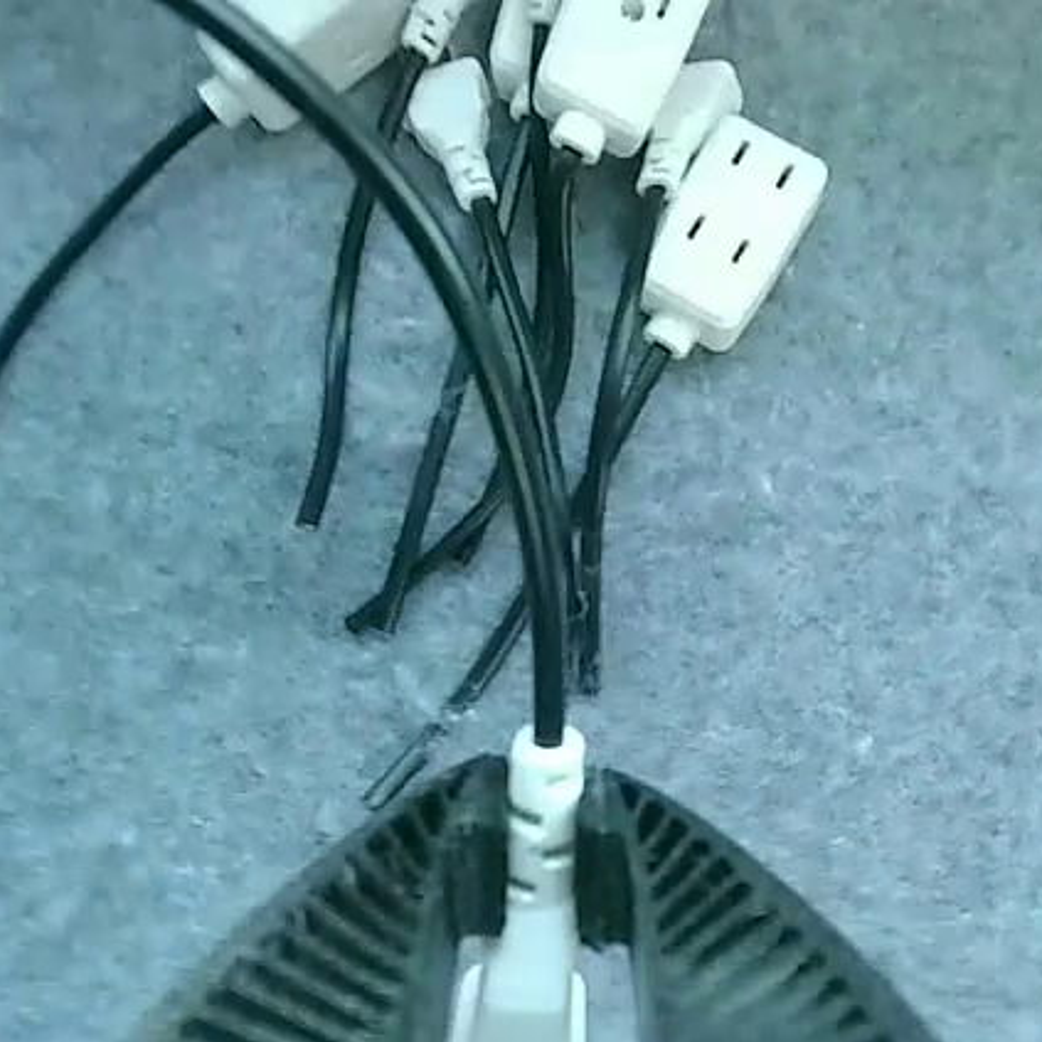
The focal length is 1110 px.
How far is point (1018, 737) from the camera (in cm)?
26.7
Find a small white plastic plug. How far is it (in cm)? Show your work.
Location: (449, 104)
Edge pixels: (445, 64), (454, 196)
Apparent span = √((454 - 445)² + (196 - 64)²) = 132 px
Actual span ≈ 3.3 cm
Distance = focal length × actual span / apparent span = 1110 × 3.3 / 132 = 27.8 cm
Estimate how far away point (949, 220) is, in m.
0.286
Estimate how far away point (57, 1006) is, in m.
0.262
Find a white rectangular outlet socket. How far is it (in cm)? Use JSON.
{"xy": [614, 60], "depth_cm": 24.6}
